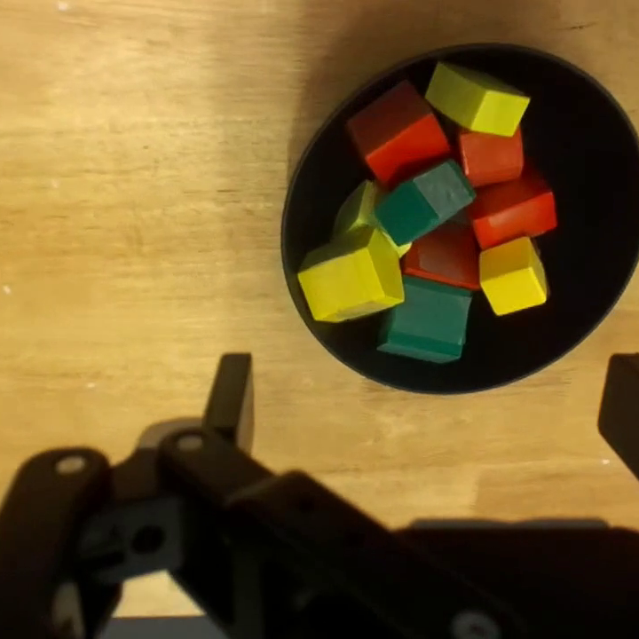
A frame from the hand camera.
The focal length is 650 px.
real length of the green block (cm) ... 5
